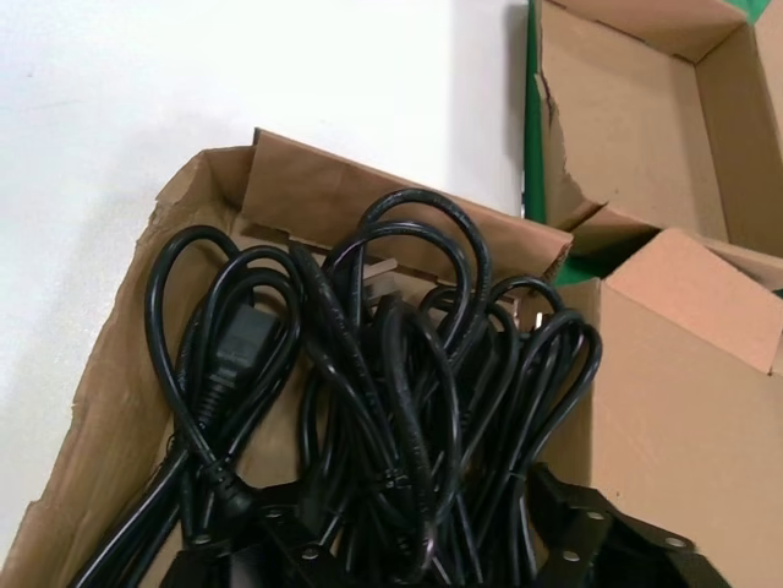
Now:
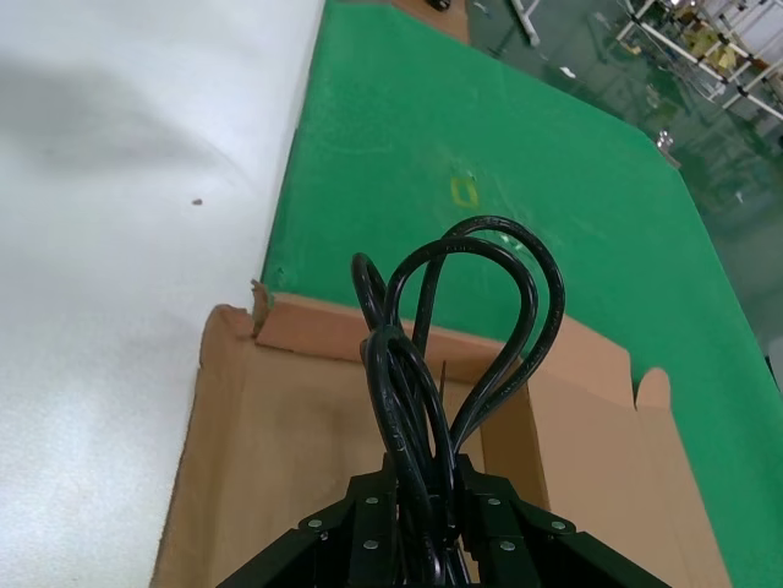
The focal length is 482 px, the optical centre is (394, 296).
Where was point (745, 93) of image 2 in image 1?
out of view
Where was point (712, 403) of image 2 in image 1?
out of view
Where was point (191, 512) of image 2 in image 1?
[541, 60]
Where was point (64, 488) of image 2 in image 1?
[444, 58]
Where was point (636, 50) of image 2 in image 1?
out of view
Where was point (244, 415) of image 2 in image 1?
[542, 40]
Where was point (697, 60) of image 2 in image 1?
out of view
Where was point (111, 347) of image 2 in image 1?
out of view
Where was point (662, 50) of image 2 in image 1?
out of view
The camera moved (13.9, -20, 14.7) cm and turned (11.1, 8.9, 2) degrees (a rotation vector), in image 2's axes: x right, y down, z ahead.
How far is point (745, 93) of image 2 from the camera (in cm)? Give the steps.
In image 1: out of view, so can't triangulate
Depth ~ 399.9 cm
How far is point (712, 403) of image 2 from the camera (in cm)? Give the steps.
In image 1: out of view, so can't triangulate
Depth ~ 49.7 cm
